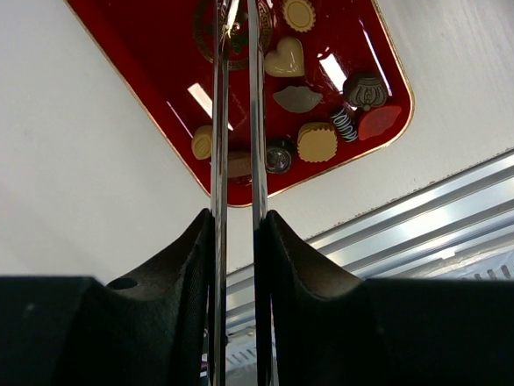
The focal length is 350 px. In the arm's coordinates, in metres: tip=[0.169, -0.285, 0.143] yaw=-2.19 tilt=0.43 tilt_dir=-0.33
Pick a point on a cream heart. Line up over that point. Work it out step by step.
Cream heart: pixel (285, 61)
Spot straight below the gripper: (260, 130)
Error right in the image ≈ 0.015 m
Error up in the image ≈ 0.049 m
Image right, in the arm's axes = (cos(yaw), sin(yaw)) = (cos(-2.19), sin(-2.19)) = (-0.580, -0.814)
Image up, in the arm's axes = (-sin(yaw), cos(yaw)) = (0.814, -0.580)
Move = error right × image right + error up × image up = 0.015 × (-0.580, -0.814) + 0.049 × (0.814, -0.580) = (0.031, -0.041) m
New position = tip + move = (0.169, -0.285) + (0.031, -0.041) = (0.200, -0.326) m
Distance to move = √(0.031² + (-0.041)²) = 0.051 m
Lined up to begin with (within 0.02 m)? 0.051 ≥ 0.02, so no
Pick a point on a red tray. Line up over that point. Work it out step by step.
Red tray: pixel (146, 13)
Spot straight below the gripper: (260, 130)
Error right in the image ≈ -0.082 m
Error up in the image ≈ 0.077 m
Image right, in the arm's axes = (cos(yaw), sin(yaw)) = (cos(-2.19), sin(-2.19)) = (-0.580, -0.814)
Image up, in the arm's axes = (-sin(yaw), cos(yaw)) = (0.814, -0.580)
Move = error right × image right + error up × image up = -0.082 × (-0.580, -0.814) + 0.077 × (0.814, -0.580) = (0.110, 0.022) m
New position = tip + move = (0.169, -0.285) + (0.110, 0.022) = (0.279, -0.263) m
Distance to move = √(0.110² + 0.022²) = 0.112 m
Lined up to begin with (within 0.02 m)? 0.112 ≥ 0.02, so no
